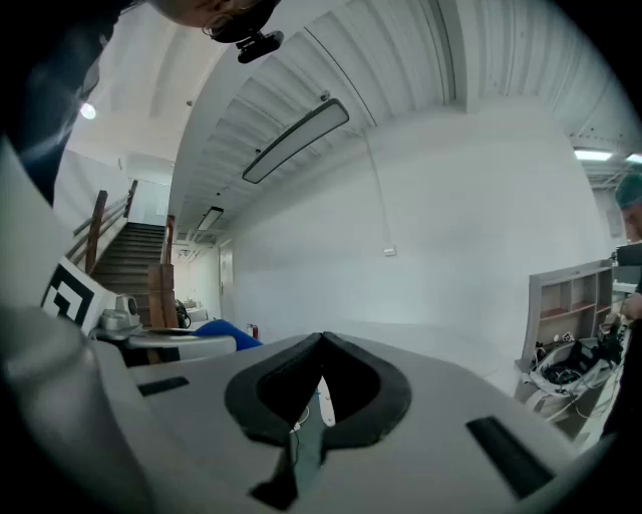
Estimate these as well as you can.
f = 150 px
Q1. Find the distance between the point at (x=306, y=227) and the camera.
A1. 1.69 m.

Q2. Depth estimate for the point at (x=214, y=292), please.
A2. 3.65 m.

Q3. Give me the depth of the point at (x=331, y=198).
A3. 1.50 m.

